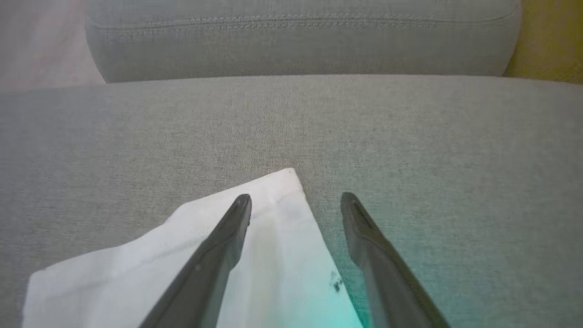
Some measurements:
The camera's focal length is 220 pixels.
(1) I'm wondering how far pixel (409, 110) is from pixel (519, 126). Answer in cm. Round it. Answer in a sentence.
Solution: Pixel (519, 126) and pixel (409, 110) sit about 7 cm from each other.
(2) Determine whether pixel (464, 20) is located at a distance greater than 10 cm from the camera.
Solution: yes
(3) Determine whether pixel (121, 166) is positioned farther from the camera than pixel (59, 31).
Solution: no
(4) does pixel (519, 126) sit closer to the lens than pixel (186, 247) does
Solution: no
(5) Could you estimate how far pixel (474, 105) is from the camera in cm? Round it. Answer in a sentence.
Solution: The camera sees pixel (474, 105) at a depth of 15 cm.
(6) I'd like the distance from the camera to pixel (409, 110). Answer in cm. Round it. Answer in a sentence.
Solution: The depth of pixel (409, 110) is 15 cm.
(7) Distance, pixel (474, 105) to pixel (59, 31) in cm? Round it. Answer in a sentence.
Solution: The straight-line distance between pixel (474, 105) and pixel (59, 31) is 124 cm.
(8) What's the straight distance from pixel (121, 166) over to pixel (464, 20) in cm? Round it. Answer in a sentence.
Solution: The segment joining pixel (121, 166) and pixel (464, 20) has a length of 34 cm.
